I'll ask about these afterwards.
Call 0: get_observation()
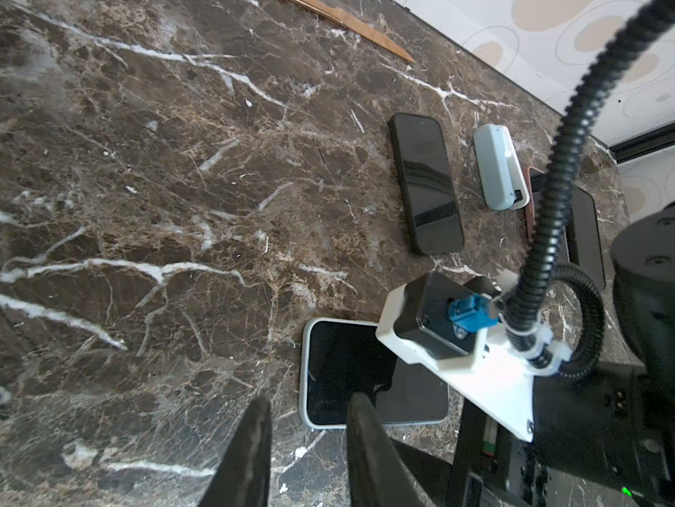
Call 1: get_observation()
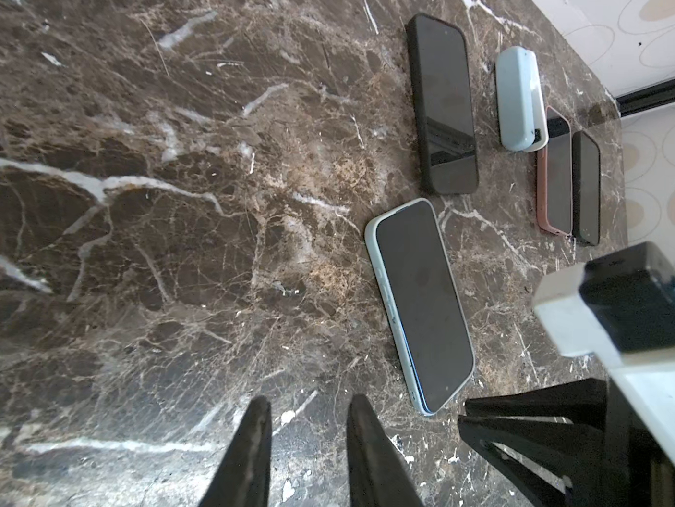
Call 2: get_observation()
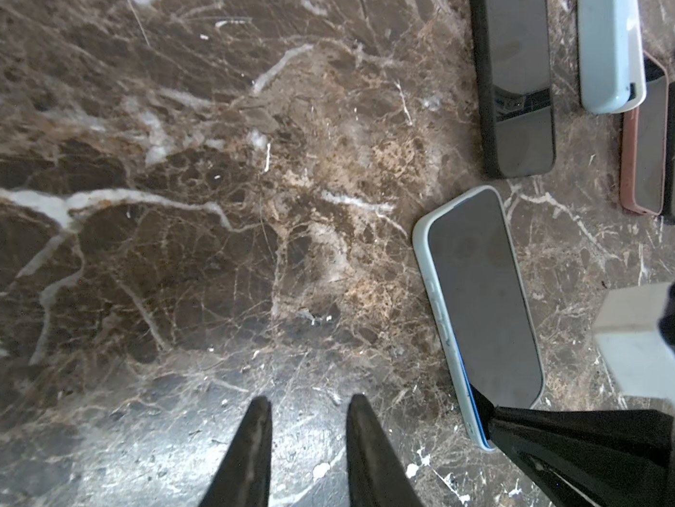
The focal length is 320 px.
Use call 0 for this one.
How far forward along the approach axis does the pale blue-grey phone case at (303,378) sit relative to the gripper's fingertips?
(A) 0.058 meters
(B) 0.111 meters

B

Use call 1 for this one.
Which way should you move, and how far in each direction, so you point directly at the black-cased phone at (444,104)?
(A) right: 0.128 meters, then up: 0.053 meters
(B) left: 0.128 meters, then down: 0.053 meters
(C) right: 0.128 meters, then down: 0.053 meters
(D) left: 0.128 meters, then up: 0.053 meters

A

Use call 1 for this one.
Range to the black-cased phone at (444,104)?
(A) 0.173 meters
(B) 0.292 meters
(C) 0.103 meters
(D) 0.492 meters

B

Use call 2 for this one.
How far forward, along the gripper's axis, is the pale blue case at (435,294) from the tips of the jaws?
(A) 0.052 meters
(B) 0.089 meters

B

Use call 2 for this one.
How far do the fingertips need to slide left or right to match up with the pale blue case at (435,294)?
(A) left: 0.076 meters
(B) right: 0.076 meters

B

